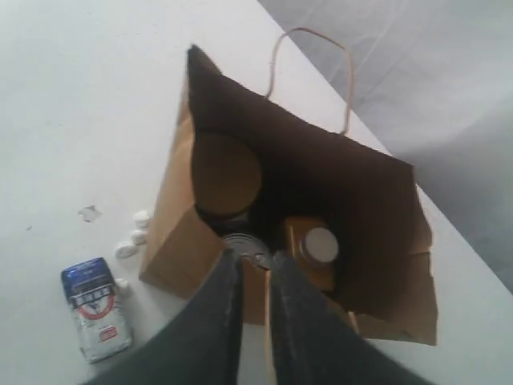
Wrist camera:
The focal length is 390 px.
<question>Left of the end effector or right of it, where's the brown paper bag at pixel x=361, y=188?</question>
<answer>Right.</answer>
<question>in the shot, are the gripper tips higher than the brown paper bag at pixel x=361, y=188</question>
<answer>No.</answer>
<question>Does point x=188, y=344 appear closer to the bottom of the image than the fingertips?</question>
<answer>Yes.</answer>
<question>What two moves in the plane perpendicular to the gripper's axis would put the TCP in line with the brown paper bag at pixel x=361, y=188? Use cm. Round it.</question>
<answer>12 cm right, 9 cm down.</answer>
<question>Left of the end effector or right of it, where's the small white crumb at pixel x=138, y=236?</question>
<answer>Left.</answer>
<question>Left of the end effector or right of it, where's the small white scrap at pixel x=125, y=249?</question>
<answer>Left.</answer>
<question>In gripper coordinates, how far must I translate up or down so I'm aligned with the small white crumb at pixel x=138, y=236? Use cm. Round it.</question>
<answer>17 cm down.</answer>
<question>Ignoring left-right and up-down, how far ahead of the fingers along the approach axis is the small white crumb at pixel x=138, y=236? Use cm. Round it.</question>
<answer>35 cm.</answer>
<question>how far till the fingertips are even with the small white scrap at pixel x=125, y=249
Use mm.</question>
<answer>331 mm.</answer>
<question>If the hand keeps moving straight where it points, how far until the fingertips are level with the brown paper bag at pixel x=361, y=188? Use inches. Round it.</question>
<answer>11 in.</answer>
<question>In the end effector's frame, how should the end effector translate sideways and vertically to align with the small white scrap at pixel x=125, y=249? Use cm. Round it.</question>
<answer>15 cm left, 18 cm down.</answer>
